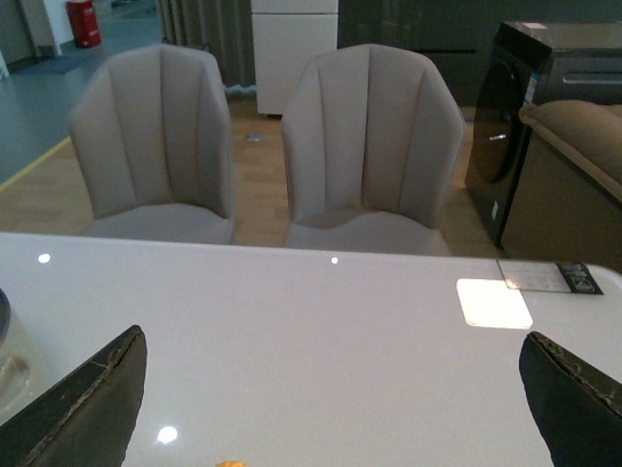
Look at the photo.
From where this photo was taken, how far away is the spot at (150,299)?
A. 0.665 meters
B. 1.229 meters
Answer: A.
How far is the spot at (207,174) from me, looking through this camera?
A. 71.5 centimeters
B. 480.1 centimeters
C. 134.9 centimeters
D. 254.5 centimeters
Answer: C.
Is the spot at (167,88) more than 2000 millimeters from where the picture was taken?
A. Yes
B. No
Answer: B.
